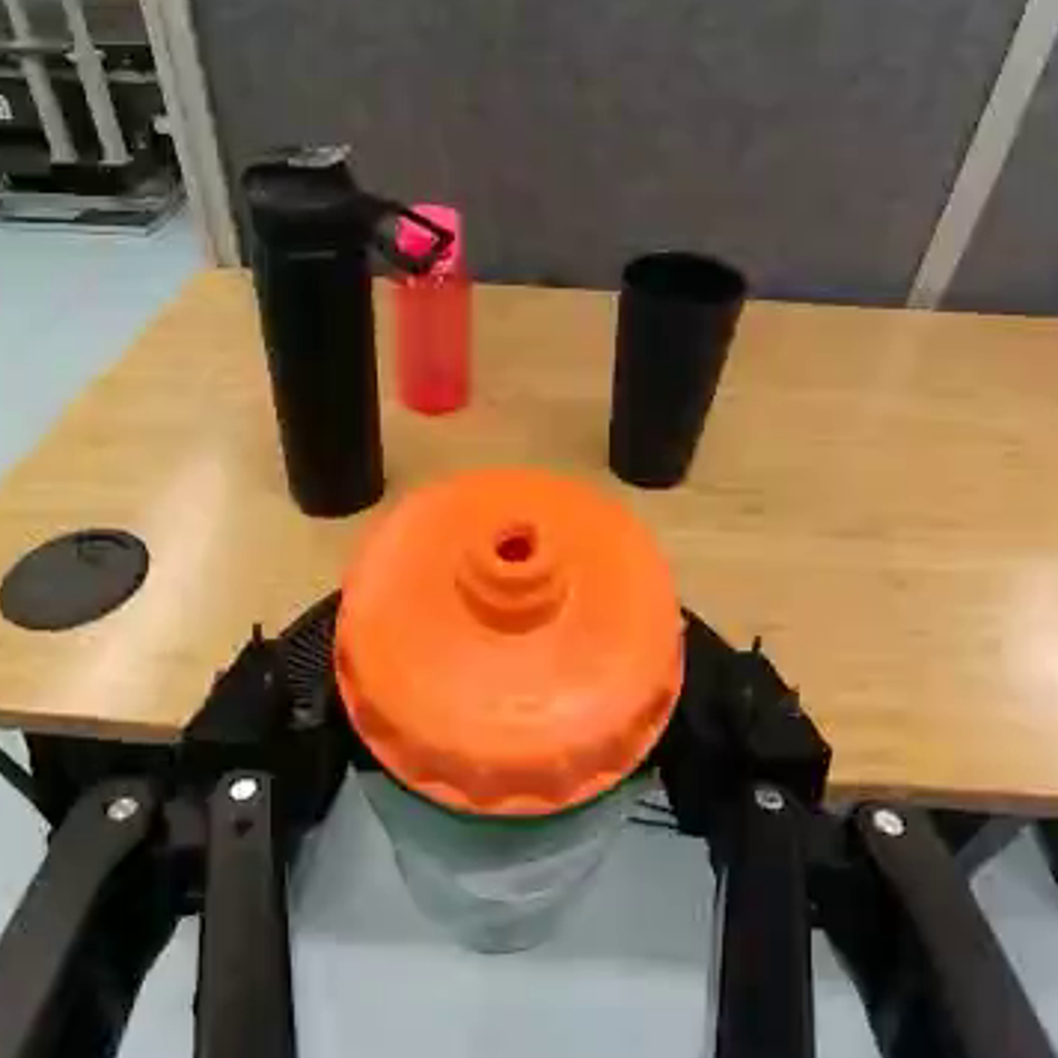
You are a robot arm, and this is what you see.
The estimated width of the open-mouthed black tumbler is 0.077 meters.
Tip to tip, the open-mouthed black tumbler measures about 0.178 meters.
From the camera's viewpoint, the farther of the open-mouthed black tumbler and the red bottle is the red bottle.
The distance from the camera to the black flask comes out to 0.454 meters.
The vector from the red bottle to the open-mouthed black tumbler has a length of 0.218 meters.
